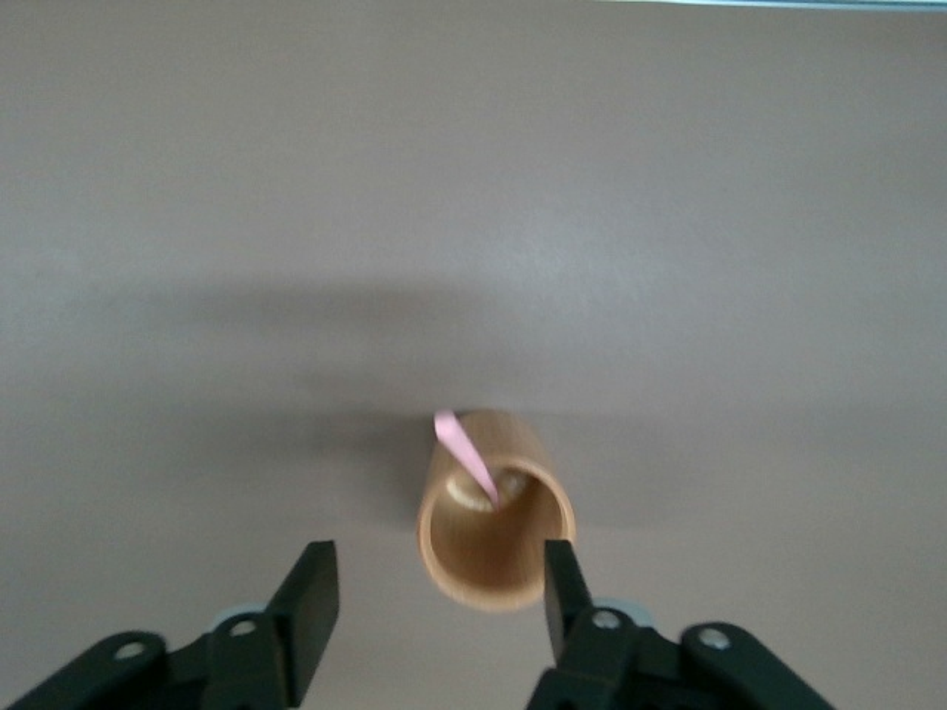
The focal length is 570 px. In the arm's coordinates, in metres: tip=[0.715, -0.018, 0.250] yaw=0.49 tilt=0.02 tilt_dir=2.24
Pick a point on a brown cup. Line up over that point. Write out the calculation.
Brown cup: at (481, 553)
Spot straight below the gripper: (456, 438)
Offset right in the image ≈ 0.013 m
Offset up in the image ≈ -0.077 m
Image right, in the arm's axes = (cos(yaw), sin(yaw)) = (cos(0.49), sin(0.49)) = (0.882, 0.471)
Image up, in the arm's axes = (-sin(yaw), cos(yaw)) = (-0.471, 0.882)
Move = offset right × image right + offset up × image up = 0.013 × (0.882, 0.471) + (-0.077) × (-0.471, 0.882) = (0.048, -0.062) m
Goal = tip + move = (0.715, -0.018) + (0.048, -0.062) = (0.763, -0.080) m
Distance to move = √(0.048² + (-0.062)²) = 0.078 m
Lined up to begin with (within 0.02 m)? 0.078 ≥ 0.02, so no
